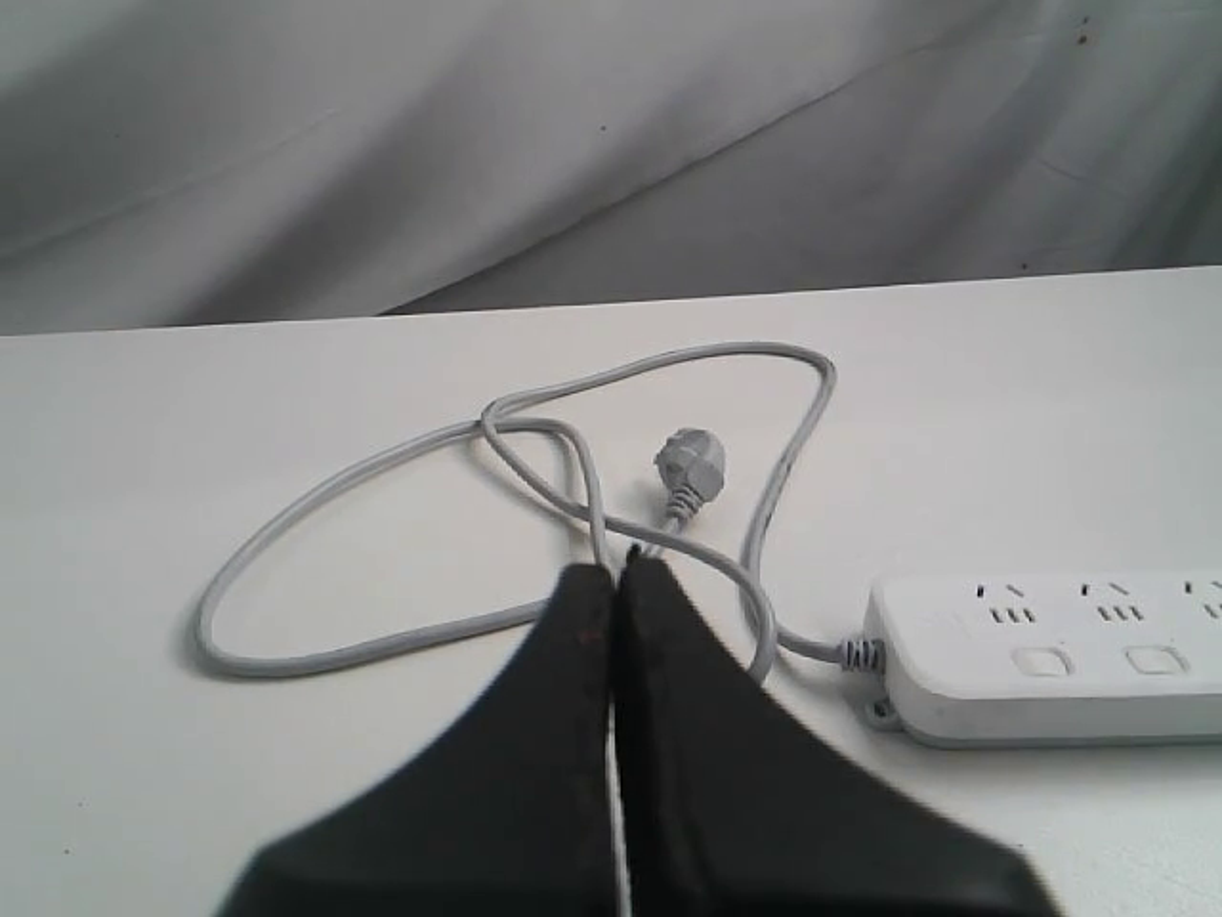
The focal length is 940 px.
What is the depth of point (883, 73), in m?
1.014
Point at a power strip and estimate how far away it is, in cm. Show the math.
Position in the image: (1045, 658)
Edges: (1042, 575), (1046, 744)
Apparent size = √((1046 − 1042)² + (744 − 575)²) = 169 px
Real size ≈ 6.4 cm
Distance = focal length × real size / apparent size = 940 × 6.4 / 169 = 35.6 cm
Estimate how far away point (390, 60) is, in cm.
84.3
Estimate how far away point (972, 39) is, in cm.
102.2
